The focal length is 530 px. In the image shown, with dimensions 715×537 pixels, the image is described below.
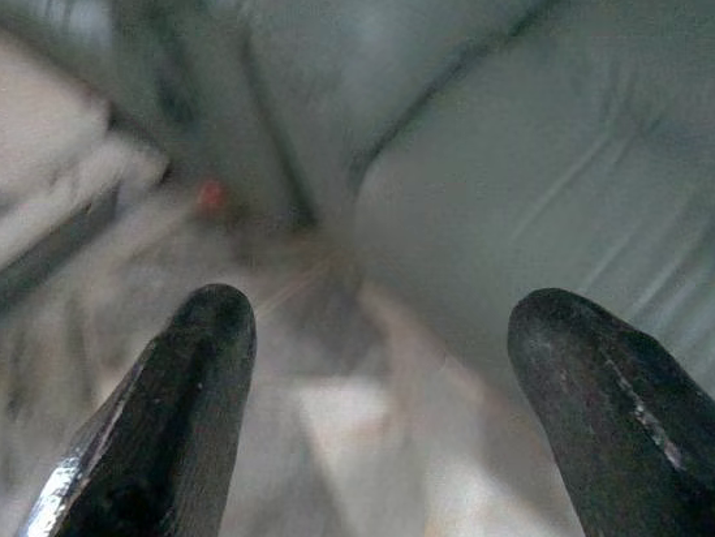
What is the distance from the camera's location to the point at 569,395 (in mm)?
83

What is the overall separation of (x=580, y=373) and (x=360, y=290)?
85.6 cm

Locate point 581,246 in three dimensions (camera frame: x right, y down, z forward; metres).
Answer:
(0.173, -0.017, 0.412)

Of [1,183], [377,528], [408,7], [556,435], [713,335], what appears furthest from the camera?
[1,183]

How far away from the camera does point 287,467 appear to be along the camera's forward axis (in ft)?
2.61

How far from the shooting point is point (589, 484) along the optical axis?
78mm

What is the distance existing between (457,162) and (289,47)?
0.557 feet

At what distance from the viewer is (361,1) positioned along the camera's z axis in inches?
16.42

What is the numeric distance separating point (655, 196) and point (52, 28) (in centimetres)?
90.3

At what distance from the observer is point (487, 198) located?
1.455 ft

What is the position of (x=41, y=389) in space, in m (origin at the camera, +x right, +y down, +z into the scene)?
(-0.561, 0.213, 0.917)

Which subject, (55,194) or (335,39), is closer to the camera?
(335,39)

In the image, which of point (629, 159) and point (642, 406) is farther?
point (629, 159)

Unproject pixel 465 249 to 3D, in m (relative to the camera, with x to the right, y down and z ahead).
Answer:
(0.090, -0.016, 0.444)

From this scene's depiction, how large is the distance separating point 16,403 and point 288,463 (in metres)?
0.51

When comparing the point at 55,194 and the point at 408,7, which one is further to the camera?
the point at 55,194

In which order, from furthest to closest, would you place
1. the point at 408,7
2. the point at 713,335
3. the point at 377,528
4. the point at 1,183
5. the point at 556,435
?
the point at 1,183
the point at 377,528
the point at 408,7
the point at 713,335
the point at 556,435

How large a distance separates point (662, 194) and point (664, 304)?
0.323 ft

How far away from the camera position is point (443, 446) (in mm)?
784

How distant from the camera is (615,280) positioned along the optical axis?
15.55 inches

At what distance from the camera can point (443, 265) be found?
1.502 feet

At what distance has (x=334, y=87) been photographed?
42.9 centimetres

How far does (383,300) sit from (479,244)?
0.49 m
